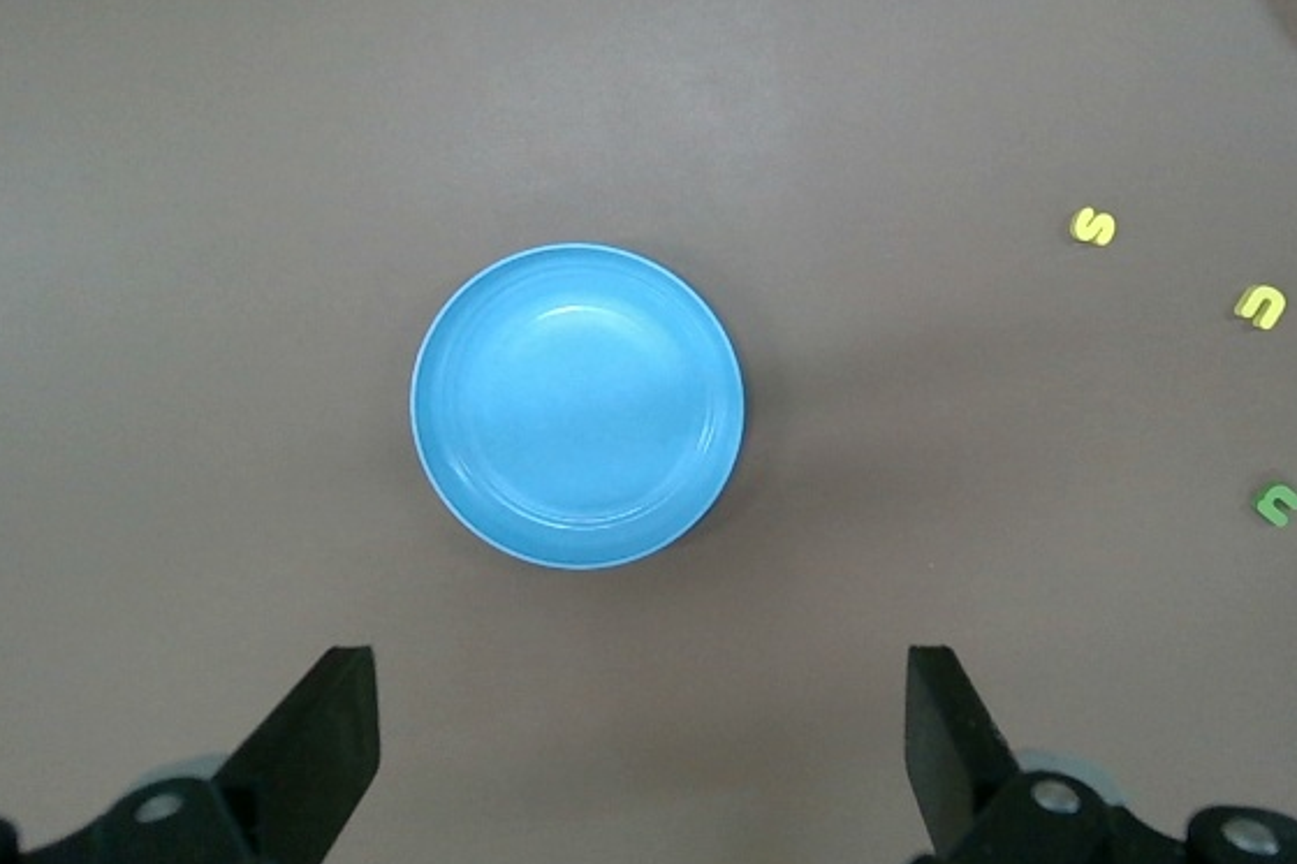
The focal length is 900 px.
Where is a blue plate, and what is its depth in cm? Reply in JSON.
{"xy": [580, 408], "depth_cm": 55.1}
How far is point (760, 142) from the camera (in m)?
0.542
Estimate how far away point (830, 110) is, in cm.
54.0
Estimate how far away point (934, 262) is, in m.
0.552
